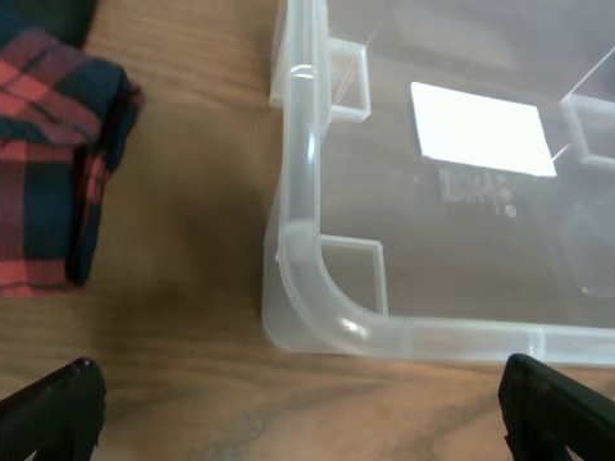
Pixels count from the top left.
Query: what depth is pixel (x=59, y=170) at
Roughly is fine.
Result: 0.20 meters
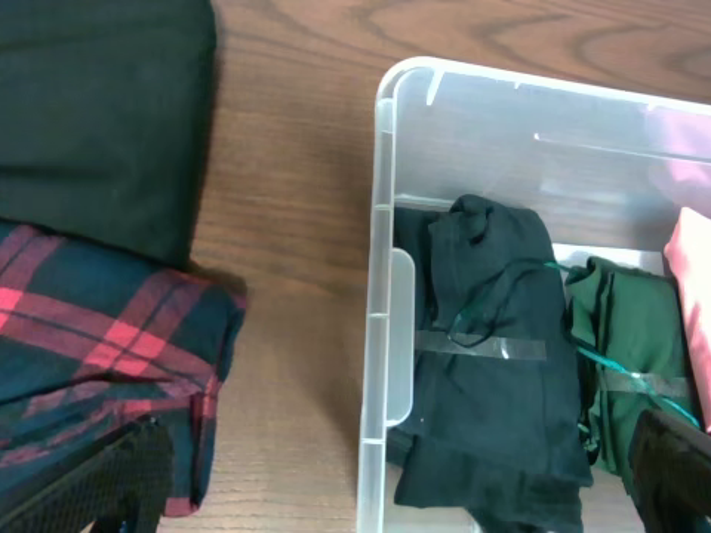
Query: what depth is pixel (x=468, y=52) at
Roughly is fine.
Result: 0.42 meters
